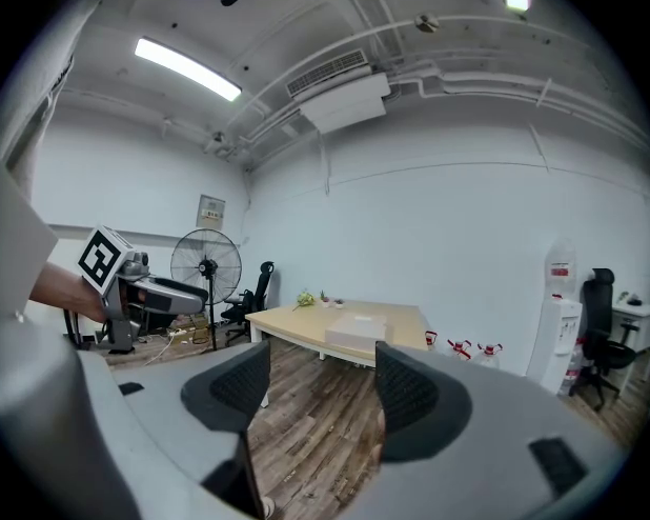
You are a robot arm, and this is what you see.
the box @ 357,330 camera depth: 62.0 centimeters.
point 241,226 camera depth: 268.9 centimeters.
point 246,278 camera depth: 264.7 centimeters.
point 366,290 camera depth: 158.2 centimeters.
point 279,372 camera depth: 136.8 centimeters.
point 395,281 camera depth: 144.3 centimeters.
